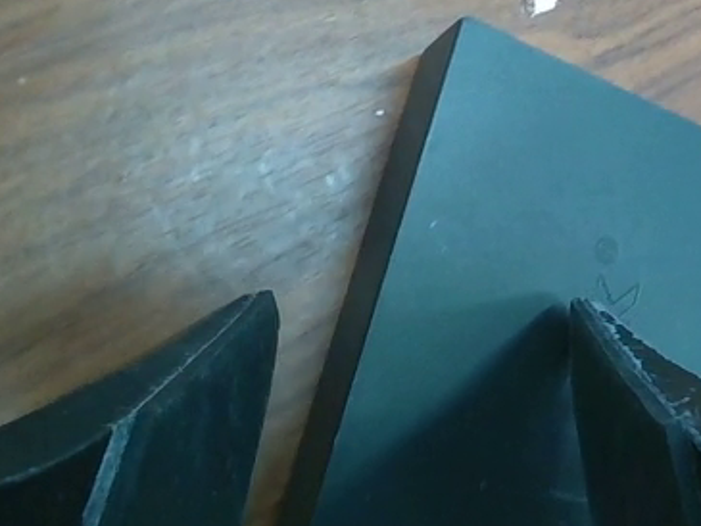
Query: So how far away from us is the spot at pixel [538, 475] in this picture?
Result: 146 millimeters
Query: Say how far the spot at pixel [45, 361] is from the spot at pixel [177, 478].
Result: 58 millimeters
Query: How far is the spot at pixel [646, 77] from where the picture was taken?
Result: 185 millimeters
Query: Which is the more distant of the spot at pixel [546, 77] and the spot at pixel [177, 478]?
Result: the spot at pixel [546, 77]
Query: Find the distance between the spot at pixel [45, 361] and the camera.
Result: 150 millimeters
Query: Estimate the true distance between the spot at pixel [575, 455] and the spot at pixel [646, 77].
Result: 100 millimeters
